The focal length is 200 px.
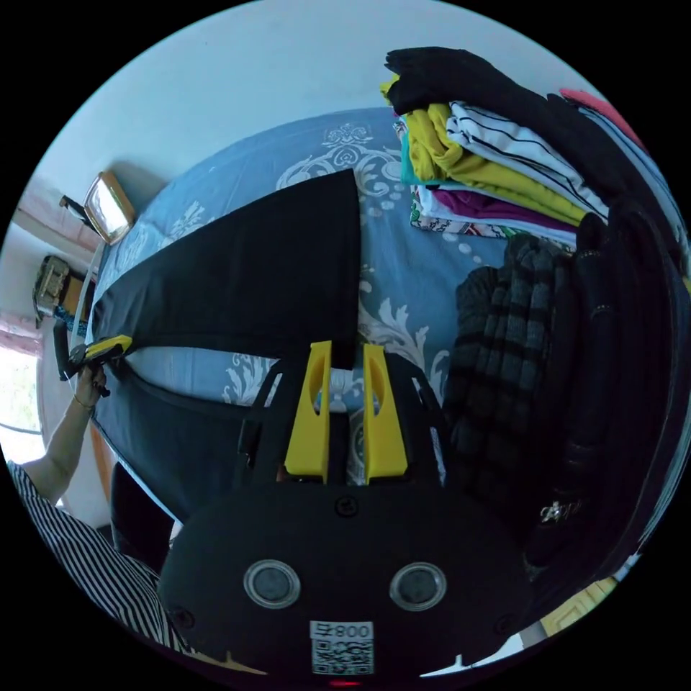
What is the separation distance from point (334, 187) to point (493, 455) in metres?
0.345

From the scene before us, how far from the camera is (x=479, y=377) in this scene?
12.3 cm

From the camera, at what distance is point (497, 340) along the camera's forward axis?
119mm

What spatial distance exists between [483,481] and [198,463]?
0.322 metres

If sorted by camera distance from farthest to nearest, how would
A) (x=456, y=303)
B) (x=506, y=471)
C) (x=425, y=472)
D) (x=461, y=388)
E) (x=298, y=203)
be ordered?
1. (x=298, y=203)
2. (x=456, y=303)
3. (x=461, y=388)
4. (x=506, y=471)
5. (x=425, y=472)

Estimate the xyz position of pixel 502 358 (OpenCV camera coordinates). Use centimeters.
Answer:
(10.4, 0.6, 11.3)

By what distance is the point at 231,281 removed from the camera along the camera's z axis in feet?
0.778

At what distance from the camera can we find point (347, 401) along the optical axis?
0.610 ft

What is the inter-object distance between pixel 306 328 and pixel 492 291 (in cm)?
17.6

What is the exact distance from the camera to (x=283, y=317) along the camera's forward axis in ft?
0.690

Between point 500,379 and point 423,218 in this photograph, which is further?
point 423,218

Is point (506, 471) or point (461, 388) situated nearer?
point (506, 471)

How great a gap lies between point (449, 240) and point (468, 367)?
5.87 inches

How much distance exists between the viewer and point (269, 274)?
0.737ft

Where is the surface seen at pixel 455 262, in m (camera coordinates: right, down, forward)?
(0.114, -0.094, 0.186)

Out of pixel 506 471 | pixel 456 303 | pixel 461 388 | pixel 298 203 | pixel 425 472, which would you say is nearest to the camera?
pixel 425 472

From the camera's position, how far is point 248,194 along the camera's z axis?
27.2cm

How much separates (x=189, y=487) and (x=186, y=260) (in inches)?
14.89

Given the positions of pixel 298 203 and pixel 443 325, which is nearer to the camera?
pixel 443 325

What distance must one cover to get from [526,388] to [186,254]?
493 mm

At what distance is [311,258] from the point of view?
0.708 feet

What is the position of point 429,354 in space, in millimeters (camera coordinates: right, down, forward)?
(75, 4, 178)

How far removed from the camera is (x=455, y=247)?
0.618ft
